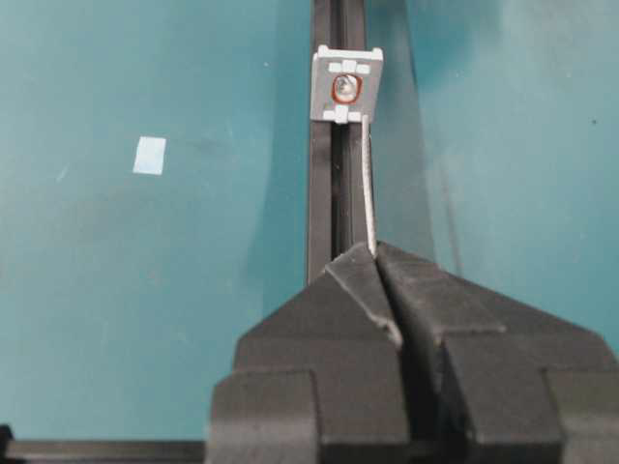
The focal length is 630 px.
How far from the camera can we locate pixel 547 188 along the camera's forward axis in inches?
9.55

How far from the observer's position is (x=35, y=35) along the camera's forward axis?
0.885 ft

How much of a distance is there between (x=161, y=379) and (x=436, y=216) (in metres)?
0.113

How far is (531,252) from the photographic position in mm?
227

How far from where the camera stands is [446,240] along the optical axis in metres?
0.227

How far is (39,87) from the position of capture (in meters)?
0.254

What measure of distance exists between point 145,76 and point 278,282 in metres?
0.110

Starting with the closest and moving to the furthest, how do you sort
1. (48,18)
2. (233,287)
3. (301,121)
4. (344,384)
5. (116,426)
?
(344,384)
(116,426)
(233,287)
(301,121)
(48,18)

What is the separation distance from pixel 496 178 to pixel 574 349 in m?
0.171

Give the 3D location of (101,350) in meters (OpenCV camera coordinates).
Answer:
(-0.064, 0.034, 0.198)

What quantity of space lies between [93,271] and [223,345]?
52 millimetres

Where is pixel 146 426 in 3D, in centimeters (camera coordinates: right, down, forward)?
(-4.7, 5.5, 18.6)

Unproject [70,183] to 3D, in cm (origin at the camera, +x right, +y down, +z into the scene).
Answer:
(-8.6, -2.1, 23.0)

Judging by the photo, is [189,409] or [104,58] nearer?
[189,409]

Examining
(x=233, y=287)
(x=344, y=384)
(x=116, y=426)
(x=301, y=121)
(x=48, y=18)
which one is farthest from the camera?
(x=48, y=18)

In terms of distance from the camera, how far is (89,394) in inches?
7.47

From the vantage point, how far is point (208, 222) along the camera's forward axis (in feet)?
0.738

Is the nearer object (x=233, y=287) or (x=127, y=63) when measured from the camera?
(x=233, y=287)

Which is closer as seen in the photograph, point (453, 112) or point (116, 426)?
point (116, 426)

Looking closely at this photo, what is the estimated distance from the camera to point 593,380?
0.250 feet

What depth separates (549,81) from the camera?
0.274 metres

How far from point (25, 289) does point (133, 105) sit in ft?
0.284

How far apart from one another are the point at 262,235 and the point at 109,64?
0.348ft
